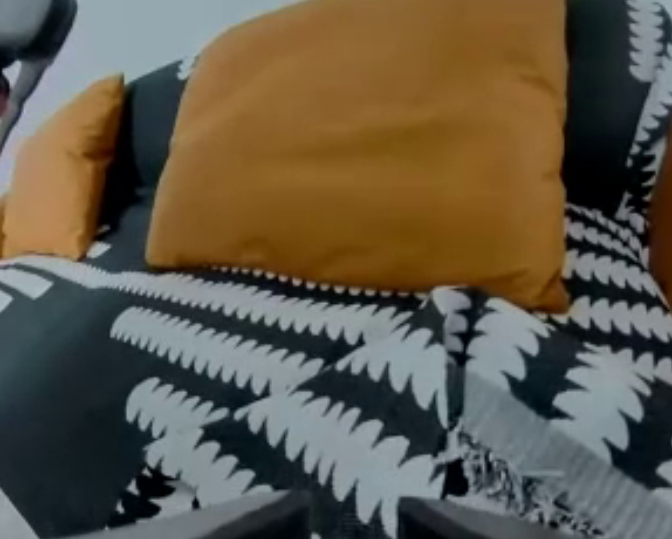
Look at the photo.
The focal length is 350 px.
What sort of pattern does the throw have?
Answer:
White scalloped, leaf-like stripes on dark fabric
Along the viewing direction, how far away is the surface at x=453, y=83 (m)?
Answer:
around 0.315m
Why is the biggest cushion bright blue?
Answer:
The biggest cushion isn't blue; it's orange.
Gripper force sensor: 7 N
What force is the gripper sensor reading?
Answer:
The gripper force sensor reads 7 N.
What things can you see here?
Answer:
Cushions, a patterned throw, a wall
